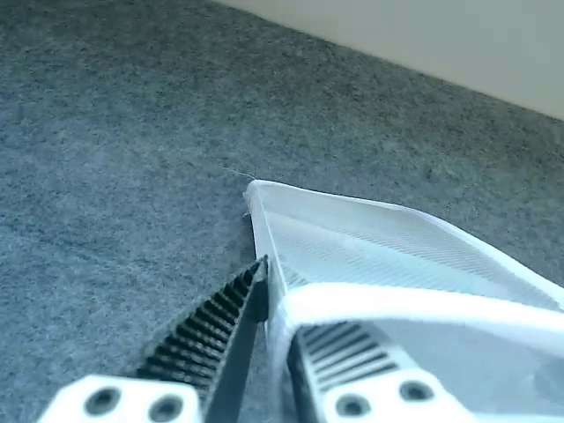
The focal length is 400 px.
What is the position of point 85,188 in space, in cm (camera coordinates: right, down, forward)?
(-15.0, -1.6, 30.5)

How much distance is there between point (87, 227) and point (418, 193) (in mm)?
282

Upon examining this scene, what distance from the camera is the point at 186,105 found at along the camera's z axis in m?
0.380

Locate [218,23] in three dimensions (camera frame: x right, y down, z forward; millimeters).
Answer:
(-74, -215, 464)

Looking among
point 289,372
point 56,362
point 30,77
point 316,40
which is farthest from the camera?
point 316,40

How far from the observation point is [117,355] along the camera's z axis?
24.4 centimetres

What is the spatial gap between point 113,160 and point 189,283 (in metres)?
0.125

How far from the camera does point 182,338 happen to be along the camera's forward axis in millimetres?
94

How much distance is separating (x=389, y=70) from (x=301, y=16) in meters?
0.122

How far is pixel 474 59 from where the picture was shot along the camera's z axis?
45.3 centimetres

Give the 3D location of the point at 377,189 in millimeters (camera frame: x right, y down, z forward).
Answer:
(88, -18, 366)

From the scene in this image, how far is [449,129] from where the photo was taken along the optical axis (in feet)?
1.435

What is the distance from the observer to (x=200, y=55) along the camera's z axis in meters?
0.426

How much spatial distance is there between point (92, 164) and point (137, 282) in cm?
11.1

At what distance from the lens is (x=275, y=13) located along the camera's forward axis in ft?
1.570

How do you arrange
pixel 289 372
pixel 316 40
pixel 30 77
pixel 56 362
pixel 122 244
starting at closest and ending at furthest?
pixel 289 372 → pixel 56 362 → pixel 122 244 → pixel 30 77 → pixel 316 40

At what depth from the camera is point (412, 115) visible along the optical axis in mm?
441

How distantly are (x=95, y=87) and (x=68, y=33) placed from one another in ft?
0.281

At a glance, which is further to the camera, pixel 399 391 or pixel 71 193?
pixel 71 193

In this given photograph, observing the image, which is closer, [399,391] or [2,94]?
[399,391]

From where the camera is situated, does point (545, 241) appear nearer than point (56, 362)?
No

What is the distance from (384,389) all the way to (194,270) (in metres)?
0.226

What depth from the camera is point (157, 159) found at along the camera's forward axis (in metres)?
0.336
